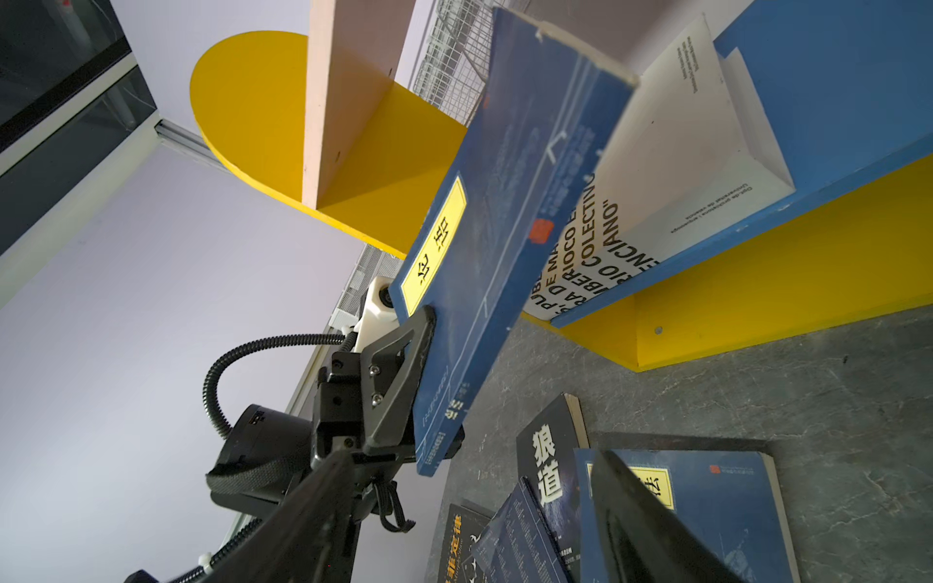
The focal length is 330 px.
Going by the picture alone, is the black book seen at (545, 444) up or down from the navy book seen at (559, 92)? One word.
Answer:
down
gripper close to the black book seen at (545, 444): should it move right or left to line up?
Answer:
right
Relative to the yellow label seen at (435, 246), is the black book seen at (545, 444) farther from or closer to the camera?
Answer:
farther
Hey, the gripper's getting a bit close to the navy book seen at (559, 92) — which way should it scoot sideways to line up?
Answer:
right
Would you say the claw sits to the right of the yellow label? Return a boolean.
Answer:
True
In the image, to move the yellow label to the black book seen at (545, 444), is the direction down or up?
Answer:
down
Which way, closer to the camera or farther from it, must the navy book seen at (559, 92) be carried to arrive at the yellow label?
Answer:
farther
